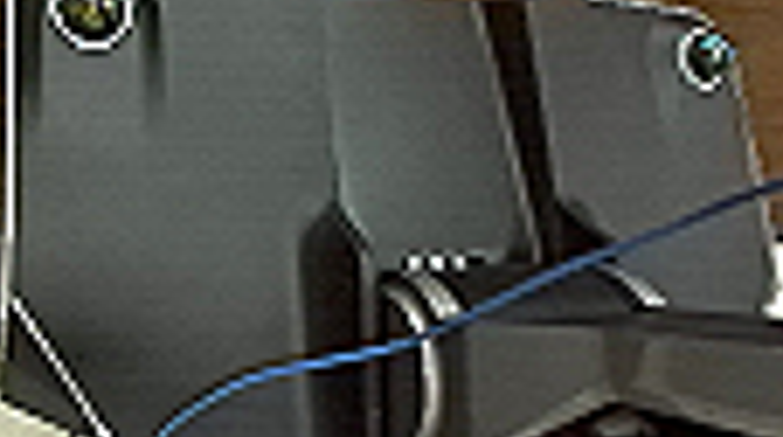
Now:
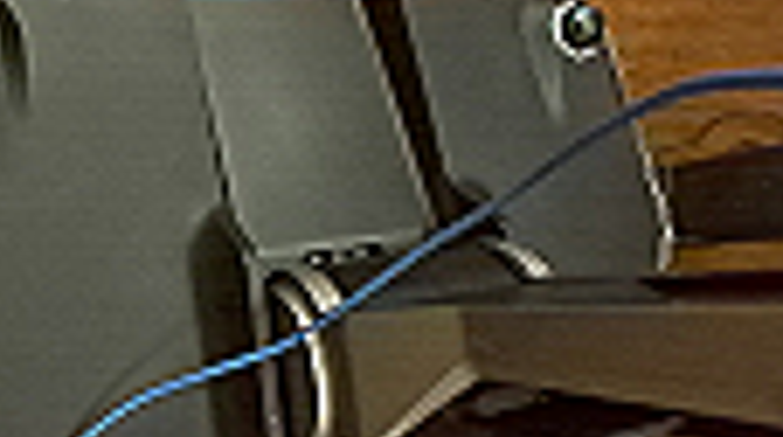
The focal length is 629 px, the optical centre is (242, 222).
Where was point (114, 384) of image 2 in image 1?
[222, 363]
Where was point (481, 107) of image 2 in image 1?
[597, 128]
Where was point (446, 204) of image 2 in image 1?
[554, 224]
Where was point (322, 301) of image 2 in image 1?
[439, 308]
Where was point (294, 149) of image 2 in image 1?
[405, 152]
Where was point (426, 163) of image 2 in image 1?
[534, 178]
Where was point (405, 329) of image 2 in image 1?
[533, 345]
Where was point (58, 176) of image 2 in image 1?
[185, 157]
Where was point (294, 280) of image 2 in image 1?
[410, 285]
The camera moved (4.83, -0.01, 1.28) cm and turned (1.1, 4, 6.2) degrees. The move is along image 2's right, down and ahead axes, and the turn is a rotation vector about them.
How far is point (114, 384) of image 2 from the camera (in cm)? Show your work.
In image 1: (222, 363)
Lens distortion: small
With the camera's turn undone = (222, 363) rotated by (-1.1, -4, -6.2) degrees = (194, 380)
Disparity in x = 194 - 114 = 80 px
Pixels from centre = 194 - 242 = -48 px
Depth = (focal length × move right - pixels from centre × move ahead) / disparity = (629 × 4.83 - (-48) × 1.28) / 80 = (3038.07 - (-61.44)) / 80 = 3099.51 / 80 = 38.7 cm
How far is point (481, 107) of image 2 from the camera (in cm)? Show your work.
In image 1: (597, 128)
Lens distortion: small
With the camera's turn undone = (597, 128) rotated by (-1.1, -4, -6.2) degrees = (529, 109)
Disparity in x = 529 - 481 = 48 px
Pixels from centre = 529 - 242 = 287 px
Depth = (focal length × move right - pixels from centre × move ahead) / disparity = (629 × 4.83 - 287 × 1.28) / 48 = (3038.07 - 367.36) / 48 = 2670.71 / 48 = 55.6 cm
